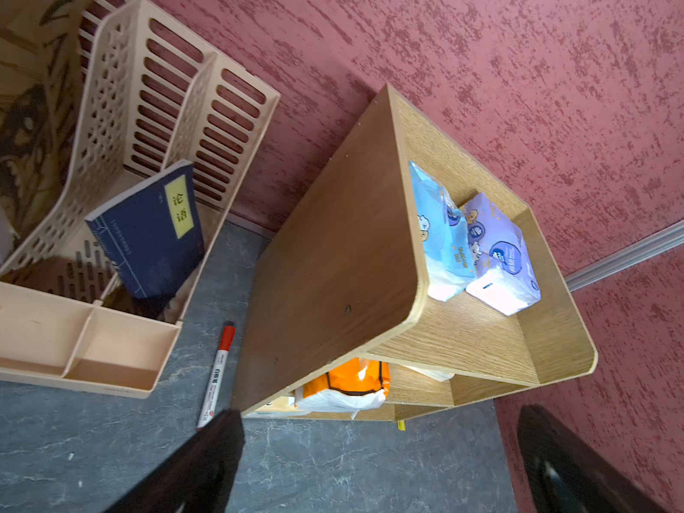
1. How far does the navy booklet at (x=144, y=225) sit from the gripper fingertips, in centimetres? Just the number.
39.3
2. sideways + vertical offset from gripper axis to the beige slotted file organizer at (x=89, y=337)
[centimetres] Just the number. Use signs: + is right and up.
(-34.4, -14.6)
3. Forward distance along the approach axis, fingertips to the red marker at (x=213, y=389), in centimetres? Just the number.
23.1
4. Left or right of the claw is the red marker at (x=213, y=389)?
left
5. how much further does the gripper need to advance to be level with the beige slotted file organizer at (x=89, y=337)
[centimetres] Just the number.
20.3
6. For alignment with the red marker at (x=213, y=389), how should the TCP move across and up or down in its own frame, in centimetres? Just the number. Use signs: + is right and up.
(-24.1, -26.0)
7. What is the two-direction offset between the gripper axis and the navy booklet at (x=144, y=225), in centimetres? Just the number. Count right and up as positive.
(-28.6, -3.9)
